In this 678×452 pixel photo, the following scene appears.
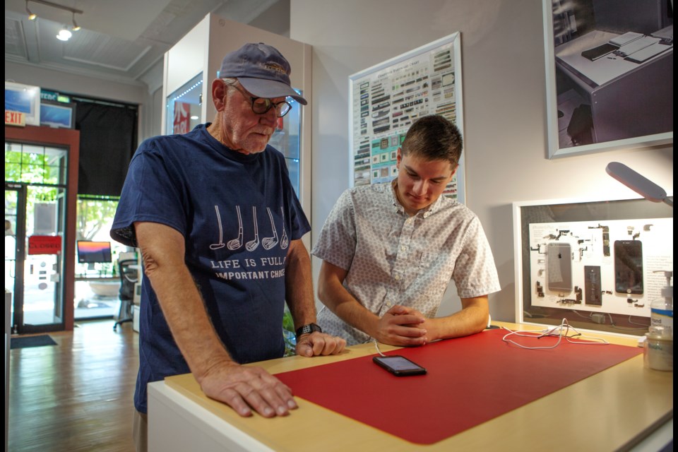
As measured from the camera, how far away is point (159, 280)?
1.02 m

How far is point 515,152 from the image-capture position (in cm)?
197

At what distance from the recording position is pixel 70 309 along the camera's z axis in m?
6.63

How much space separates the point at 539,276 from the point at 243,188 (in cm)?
122

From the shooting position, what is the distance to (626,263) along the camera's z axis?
1.65 meters

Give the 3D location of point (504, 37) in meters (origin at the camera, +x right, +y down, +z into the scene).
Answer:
(0.70, -0.79, 2.03)

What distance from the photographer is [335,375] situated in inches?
40.9

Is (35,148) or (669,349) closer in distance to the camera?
(669,349)

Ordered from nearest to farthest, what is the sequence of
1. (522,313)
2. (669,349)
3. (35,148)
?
(669,349) < (522,313) < (35,148)

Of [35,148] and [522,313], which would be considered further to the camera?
[35,148]

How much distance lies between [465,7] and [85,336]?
610cm

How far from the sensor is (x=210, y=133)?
1332mm

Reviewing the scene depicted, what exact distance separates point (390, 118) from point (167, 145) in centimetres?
152

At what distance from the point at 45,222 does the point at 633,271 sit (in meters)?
7.00

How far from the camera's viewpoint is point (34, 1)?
4.45 metres

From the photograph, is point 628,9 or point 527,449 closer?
point 527,449

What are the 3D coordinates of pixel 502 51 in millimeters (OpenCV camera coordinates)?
(691, -739, 2039)

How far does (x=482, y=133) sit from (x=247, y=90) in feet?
4.08

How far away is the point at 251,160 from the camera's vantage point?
1.35 m

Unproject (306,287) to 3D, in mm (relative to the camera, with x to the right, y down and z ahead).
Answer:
(-97, 184, 1451)

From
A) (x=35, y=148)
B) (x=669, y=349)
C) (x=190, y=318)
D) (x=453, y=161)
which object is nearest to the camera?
(x=190, y=318)

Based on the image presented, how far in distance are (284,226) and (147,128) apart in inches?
299

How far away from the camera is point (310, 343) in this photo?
126 cm
